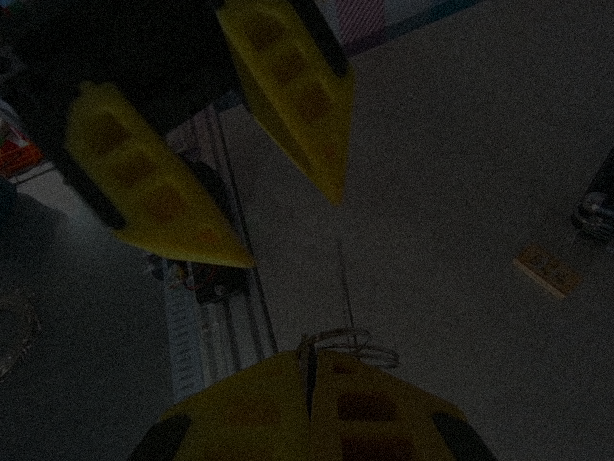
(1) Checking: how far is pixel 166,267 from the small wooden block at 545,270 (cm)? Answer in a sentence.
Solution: As the crow flies, pixel 166,267 to the small wooden block at 545,270 is 47.6 cm.
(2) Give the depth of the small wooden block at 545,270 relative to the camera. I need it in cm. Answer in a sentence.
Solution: The small wooden block at 545,270 sits 39.7 cm from the camera.
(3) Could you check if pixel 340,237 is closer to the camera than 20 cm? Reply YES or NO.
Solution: NO
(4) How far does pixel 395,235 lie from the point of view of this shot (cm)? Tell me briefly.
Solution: Measured from the camera, pixel 395,235 is 47.6 cm away.
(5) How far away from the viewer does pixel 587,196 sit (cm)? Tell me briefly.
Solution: The range from the camera to pixel 587,196 is 37.9 cm.
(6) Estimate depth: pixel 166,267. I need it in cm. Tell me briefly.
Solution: The z-distance from the camera to pixel 166,267 is 54.1 cm.
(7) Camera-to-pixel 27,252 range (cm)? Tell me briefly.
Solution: The photo places pixel 27,252 at a depth of 62.6 cm.
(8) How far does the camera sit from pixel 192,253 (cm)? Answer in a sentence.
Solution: The estimated depth of pixel 192,253 from the camera is 10.8 cm.
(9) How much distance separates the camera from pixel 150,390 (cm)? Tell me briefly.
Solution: In camera coordinates, pixel 150,390 has a depth of 45.6 cm.
